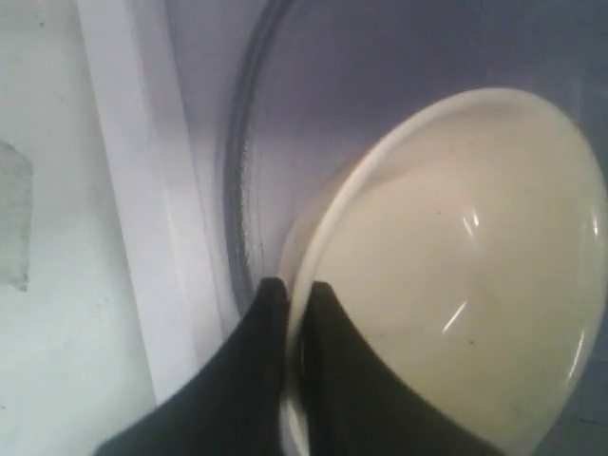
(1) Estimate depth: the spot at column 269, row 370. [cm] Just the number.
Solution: 8.1
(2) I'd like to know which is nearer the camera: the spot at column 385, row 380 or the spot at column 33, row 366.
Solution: spot at column 385, row 380
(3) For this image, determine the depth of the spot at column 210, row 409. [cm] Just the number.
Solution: 6.8
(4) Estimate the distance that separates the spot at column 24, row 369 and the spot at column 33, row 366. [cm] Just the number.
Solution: 0.3
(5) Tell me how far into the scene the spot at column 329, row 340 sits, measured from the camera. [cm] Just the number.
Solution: 9.1
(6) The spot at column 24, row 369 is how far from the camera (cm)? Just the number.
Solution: 16.3
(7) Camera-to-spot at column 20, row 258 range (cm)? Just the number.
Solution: 16.0
